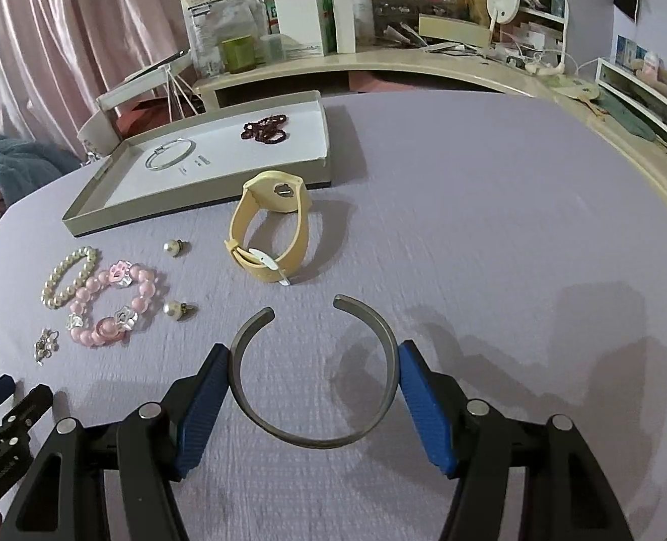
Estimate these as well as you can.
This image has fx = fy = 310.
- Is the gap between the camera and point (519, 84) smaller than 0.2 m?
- No.
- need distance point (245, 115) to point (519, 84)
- Approximately 564 mm.
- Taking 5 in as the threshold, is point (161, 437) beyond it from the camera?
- No.
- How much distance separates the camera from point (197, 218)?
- Approximately 244 mm.
